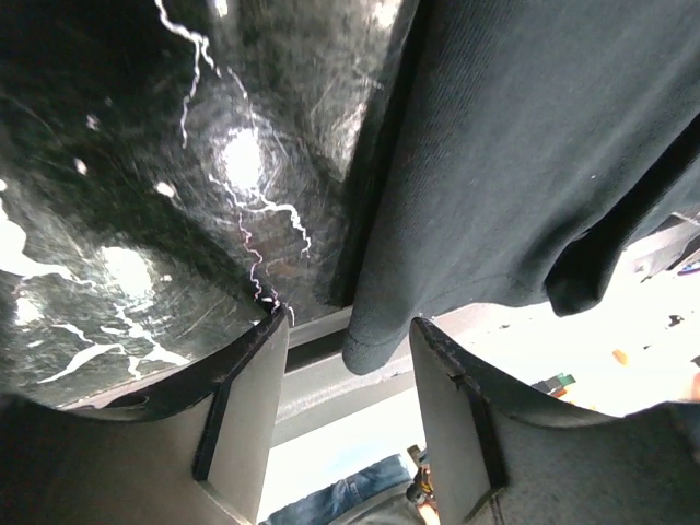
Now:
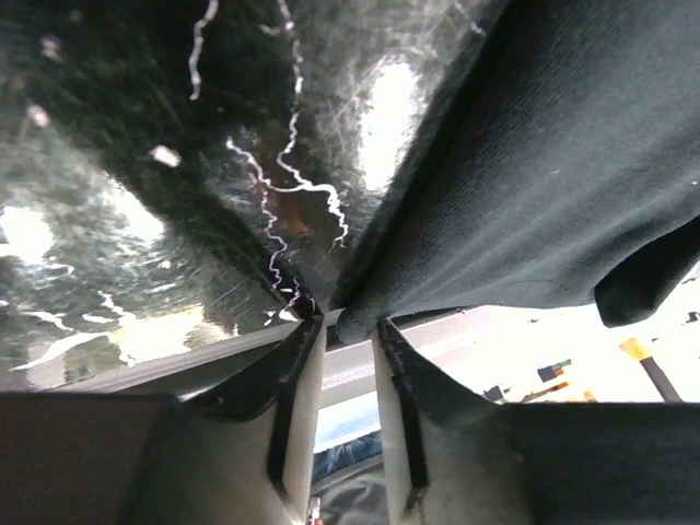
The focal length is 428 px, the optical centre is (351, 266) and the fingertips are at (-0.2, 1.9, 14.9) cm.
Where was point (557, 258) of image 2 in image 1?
[506, 255]
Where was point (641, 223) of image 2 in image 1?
[566, 219]
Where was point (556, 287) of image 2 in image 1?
[513, 282]
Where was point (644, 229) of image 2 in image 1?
[570, 224]
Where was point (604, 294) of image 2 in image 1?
[554, 288]
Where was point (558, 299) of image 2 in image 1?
[517, 295]
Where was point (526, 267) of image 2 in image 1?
[482, 266]
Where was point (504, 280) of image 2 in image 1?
[468, 279]
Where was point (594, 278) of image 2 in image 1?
[541, 272]
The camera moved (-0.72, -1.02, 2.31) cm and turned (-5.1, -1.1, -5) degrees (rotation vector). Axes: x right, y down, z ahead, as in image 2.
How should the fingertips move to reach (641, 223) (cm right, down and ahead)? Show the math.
In image 1: (566, 219)
Lens distortion: small
Without the rotation = (566, 219) rotated by (5.1, 1.1, 5) degrees = (584, 199)
Shift in x = 584 − 641 = -57 px
Pixels from centre = 584 − 351 = 233 px
Depth = (focal length × move right − pixels from centre × move ahead) ÷ shift = (428 × (-0.72) − 233 × 2.31) ÷ (-57) = (-308.16 − 538.23) ÷ (-57) = -846.39 ÷ (-57) = 14.8 cm
Right of the camera ≈ 10.2 cm
Down from the camera ≈ -1.5 cm
From the fingertips = (right, down, depth) − fingertips = (10.2, -1.5, 14.8) − (-0.2, 1.9, 14.9) = (10.4, -3.4, -0.1) cm
Is that point where the fingertips would close? no
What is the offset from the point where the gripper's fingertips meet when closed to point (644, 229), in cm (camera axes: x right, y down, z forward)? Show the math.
In image 1: (570, 224)
Lens distortion: small
Without the rotation = (570, 224) rotated by (5.1, 1.1, 5) degrees = (588, 205)
Shift in x = 588 − 644 = -56 px
Pixels from centre = 588 − 351 = 237 px
Depth = (focal length × move right − pixels from centre × move ahead) ÷ shift = (428 × (-0.72) − 237 × 2.31) ÷ (-56) = (-308.16 − 547.47) ÷ (-56) = -855.63 ÷ (-56) = 15.3 cm
Right of the camera = (x − centre x) × depth ÷ focal length = (644 − 351) × 15.3 ÷ 428 = 10.5 cm
Down from the camera = (y − centre y) × depth ÷ focal length = (229 − 266) × 15.3 ÷ 428 = -1.3 cm
From the fingertips = (right, down, depth) − fingertips = (10.5, -1.3, 15.3) − (-0.2, 1.9, 14.9) = (10.7, -3.2, 0.4) cm
Is that point where the fingertips would close? no
